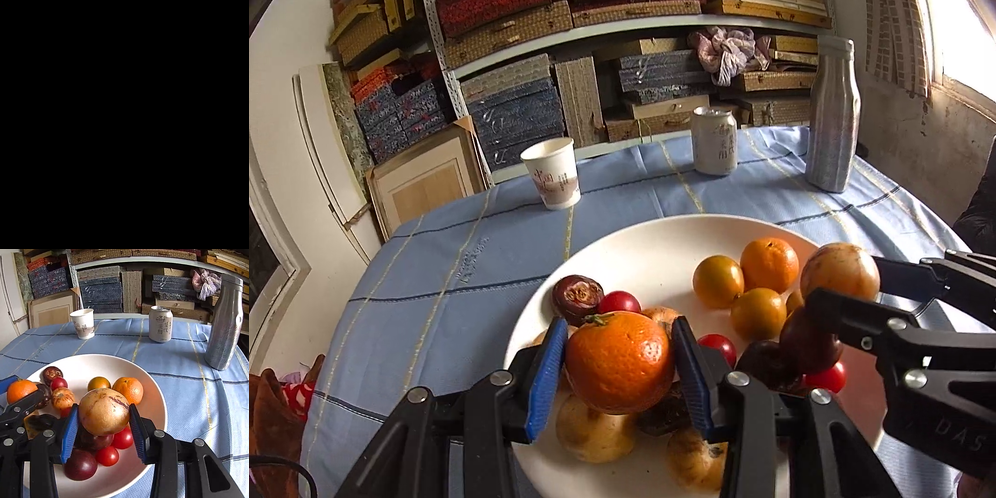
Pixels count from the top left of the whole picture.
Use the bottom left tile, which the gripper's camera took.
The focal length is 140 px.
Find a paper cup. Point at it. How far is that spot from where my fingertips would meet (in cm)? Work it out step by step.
Where the fingertips would meet: at (105, 410), depth ≈ 12.9 cm
Paper cup: at (84, 323), depth ≈ 38.6 cm
Forward = object depth - fingertip depth = 38.6 - 12.9 = 25.7 cm
Right of the fingertips ≈ -6.1 cm
Down from the fingertips ≈ -17.7 cm
Total distance = √(forward² + right² + down²) = √(25.7² + (-6.1)² + (-17.7)²) = 31.8 cm
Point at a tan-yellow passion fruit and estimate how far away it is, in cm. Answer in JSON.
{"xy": [104, 411], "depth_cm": 10.5}
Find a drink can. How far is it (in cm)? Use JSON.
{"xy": [161, 323], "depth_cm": 31.2}
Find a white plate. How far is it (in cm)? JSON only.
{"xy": [156, 399], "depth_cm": 18.3}
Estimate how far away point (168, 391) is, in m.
0.225
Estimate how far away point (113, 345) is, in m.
0.370
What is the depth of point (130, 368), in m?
0.240
